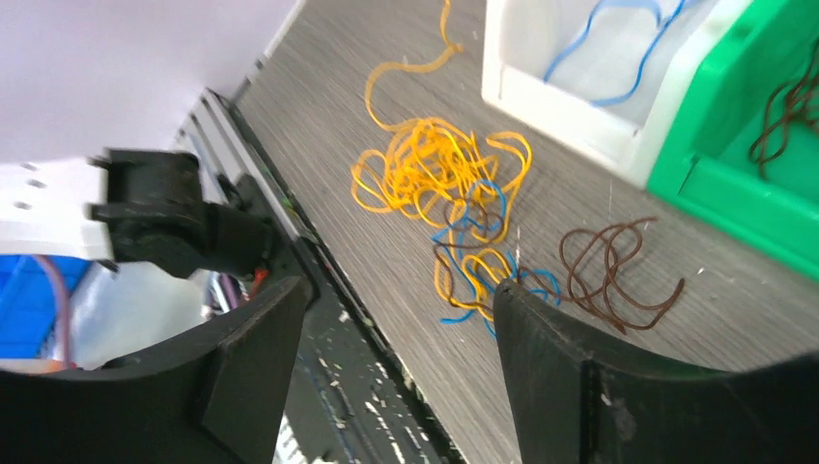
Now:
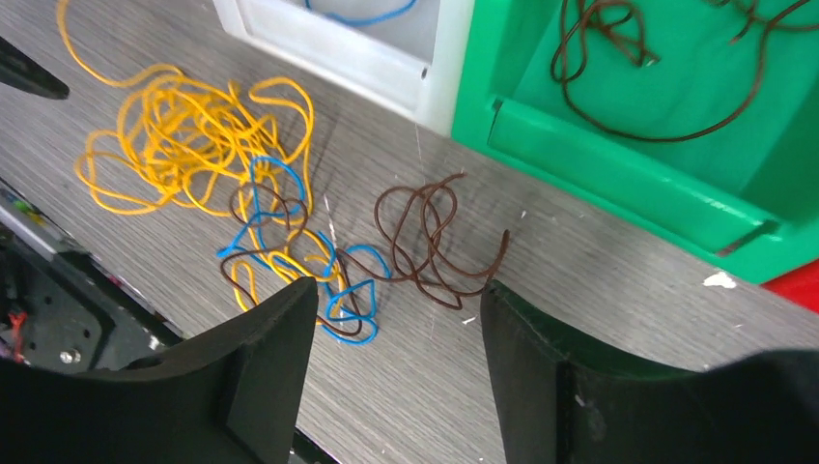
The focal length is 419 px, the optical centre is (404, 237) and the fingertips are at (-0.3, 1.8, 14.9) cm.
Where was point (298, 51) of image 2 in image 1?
[532, 114]
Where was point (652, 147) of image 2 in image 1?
out of view
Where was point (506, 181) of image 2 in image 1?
[688, 240]
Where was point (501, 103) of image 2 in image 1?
[699, 159]
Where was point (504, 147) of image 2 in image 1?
[695, 197]
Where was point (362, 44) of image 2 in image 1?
[585, 109]
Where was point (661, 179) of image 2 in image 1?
out of view
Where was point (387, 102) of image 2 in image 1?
[596, 155]
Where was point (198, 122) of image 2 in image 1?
[444, 152]
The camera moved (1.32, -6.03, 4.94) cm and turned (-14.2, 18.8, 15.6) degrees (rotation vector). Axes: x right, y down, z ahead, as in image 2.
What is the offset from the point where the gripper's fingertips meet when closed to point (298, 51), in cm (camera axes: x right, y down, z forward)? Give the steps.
Match in image 1: (532, 114)
Lens distortion: small
With the camera's turn undone = (532, 114) rotated by (14.2, -18.8, -15.6) degrees = (343, -18)
Shift in y = -18 - 51 = -69 px
Pixels from centre = -18 - 237 = -255 px
Depth = (focal length * move down - pixels from centre * move ahead) / shift = (419 * (-6.03) - (-255) * 4.94) / (-69) = (-2526.57 - (-1259.7)) / (-69) = -1266.87 / (-69) = 18.4 cm
Right of the camera = (x - centre x) * depth / focal length = (298 - 404) * 18.4 / 419 = -4.7 cm
Down from the camera = (y - centre y) * depth / focal length = (51 - 237) * 18.4 / 419 = -8.2 cm
From the fingertips = (right, down, depth) - fingertips = (-4.7, -8.2, 18.4) - (-0.3, 1.8, 14.9) = (-4.4, -10.0, 3.5) cm
Between the fingers? no
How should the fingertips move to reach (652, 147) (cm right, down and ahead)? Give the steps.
Match in image 1: out of view, so can't triangulate
Depth: about 16.8 cm
Right of the camera: about 10.1 cm
Down from the camera: about -3.6 cm
From the fingertips = (right, down, depth) - fingertips = (10.1, -3.6, 16.8) - (-0.3, 1.8, 14.9) = (10.4, -5.4, 1.9) cm
Between the fingers? no
